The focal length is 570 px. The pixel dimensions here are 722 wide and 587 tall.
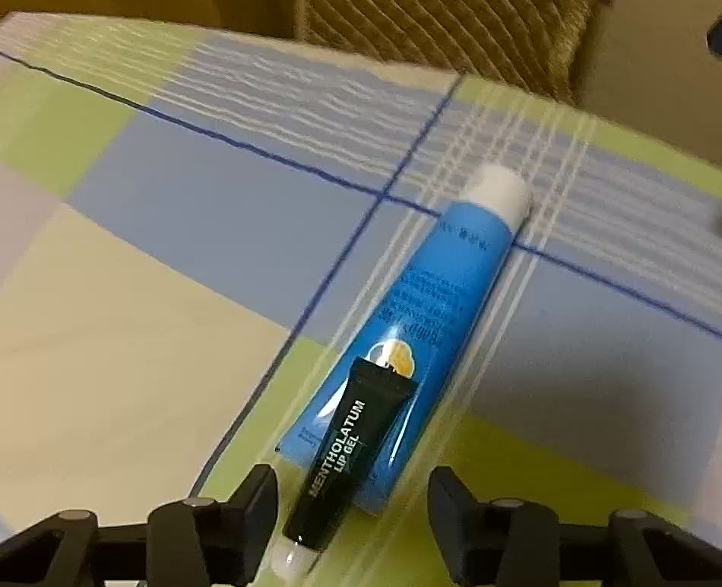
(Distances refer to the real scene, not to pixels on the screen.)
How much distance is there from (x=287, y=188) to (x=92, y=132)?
0.483ft

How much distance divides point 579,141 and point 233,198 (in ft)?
0.55

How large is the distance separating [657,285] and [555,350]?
0.180ft

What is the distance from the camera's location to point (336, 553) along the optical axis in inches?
7.16

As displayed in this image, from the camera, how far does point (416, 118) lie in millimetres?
274

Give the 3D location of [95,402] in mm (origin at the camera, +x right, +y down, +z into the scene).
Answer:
(-115, 45, 224)

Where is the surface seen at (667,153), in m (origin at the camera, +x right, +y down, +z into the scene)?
(0.149, -0.071, 0.244)

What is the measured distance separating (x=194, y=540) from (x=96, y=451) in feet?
0.51

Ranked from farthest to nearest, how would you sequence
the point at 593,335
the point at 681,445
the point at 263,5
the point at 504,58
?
1. the point at 263,5
2. the point at 504,58
3. the point at 593,335
4. the point at 681,445

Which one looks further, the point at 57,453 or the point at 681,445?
the point at 57,453

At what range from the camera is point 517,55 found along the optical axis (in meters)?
0.68

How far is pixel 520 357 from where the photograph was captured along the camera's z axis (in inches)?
8.11

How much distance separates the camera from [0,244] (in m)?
0.28

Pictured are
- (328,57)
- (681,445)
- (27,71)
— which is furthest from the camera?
(27,71)

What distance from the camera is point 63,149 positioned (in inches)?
12.20

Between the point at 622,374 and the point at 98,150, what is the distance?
29.6 centimetres

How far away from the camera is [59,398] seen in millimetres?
227

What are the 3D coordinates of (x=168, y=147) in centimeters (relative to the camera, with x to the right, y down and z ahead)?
(-10.4, -8.1, 29.2)

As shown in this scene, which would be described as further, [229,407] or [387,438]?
[229,407]

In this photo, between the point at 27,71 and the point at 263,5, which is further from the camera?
the point at 263,5

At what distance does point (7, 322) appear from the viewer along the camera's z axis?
9.98 inches

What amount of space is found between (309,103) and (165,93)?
3.82 inches

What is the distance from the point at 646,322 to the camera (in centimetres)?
20.5
